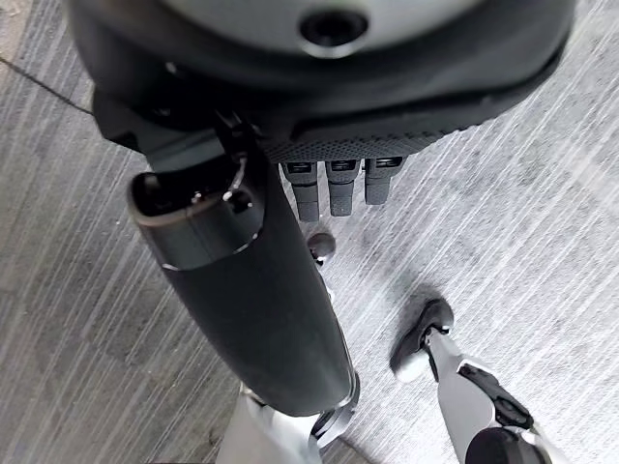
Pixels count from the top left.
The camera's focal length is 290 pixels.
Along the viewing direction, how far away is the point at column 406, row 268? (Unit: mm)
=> 616 millimetres
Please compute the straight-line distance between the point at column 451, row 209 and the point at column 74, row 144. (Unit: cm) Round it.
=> 77 centimetres
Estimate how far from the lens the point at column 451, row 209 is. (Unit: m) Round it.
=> 0.59 metres
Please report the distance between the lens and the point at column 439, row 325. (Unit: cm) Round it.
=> 57 centimetres
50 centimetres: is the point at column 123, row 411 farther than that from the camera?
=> Yes
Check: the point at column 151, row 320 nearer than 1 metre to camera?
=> Yes
